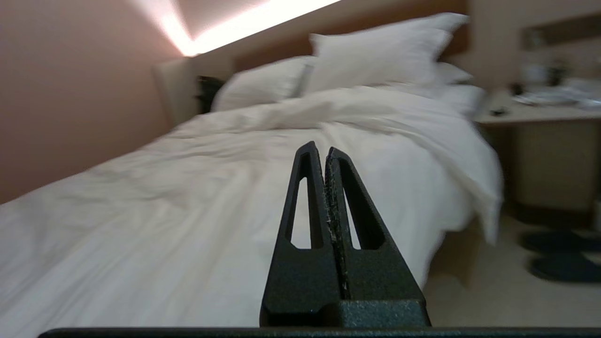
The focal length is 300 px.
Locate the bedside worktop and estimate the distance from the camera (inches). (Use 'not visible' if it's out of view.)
column 540, row 113, 40.7in
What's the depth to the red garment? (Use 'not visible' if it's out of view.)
not visible
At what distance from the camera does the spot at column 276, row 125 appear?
51.9in
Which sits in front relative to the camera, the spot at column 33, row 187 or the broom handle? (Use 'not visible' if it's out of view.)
not visible
